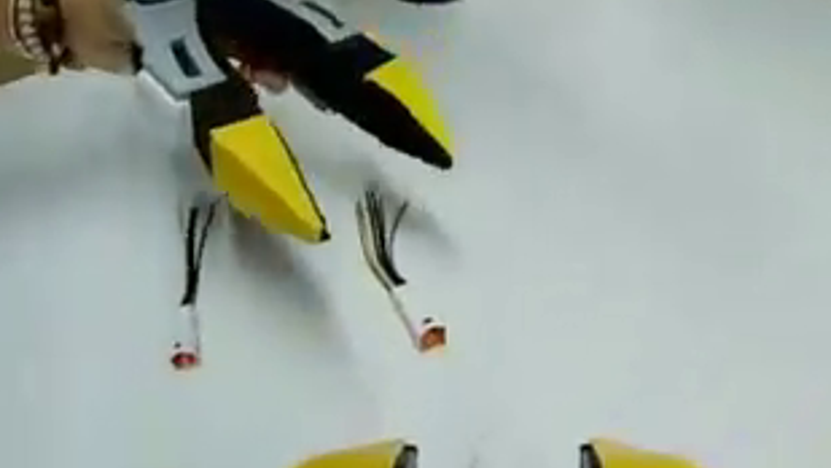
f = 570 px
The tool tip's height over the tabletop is 4.0 centimeters.
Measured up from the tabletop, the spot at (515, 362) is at 0.0 centimeters.
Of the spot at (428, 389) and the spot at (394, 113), the spot at (394, 113) is higher.
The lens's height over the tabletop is 15.9 centimeters.
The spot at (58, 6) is 10.7 centimeters above the tabletop.
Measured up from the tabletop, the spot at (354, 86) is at 6.7 centimeters.
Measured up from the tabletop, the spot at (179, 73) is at 8.4 centimeters.
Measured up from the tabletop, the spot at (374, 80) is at 7.1 centimeters.
